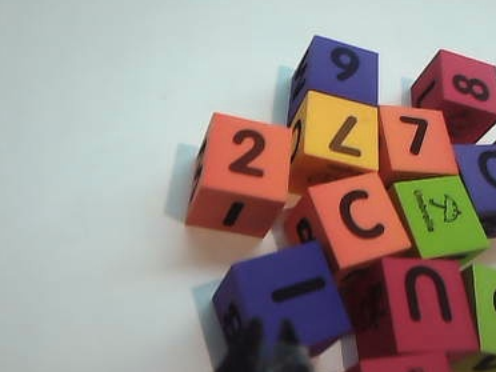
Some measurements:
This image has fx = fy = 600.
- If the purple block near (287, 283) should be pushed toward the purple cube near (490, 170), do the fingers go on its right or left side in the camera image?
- Left.
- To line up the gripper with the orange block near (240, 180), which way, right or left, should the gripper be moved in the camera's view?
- Left.
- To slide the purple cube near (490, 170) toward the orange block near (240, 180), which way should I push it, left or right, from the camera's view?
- Left.
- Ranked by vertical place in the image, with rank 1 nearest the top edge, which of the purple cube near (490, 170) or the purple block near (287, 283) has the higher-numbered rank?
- The purple block.
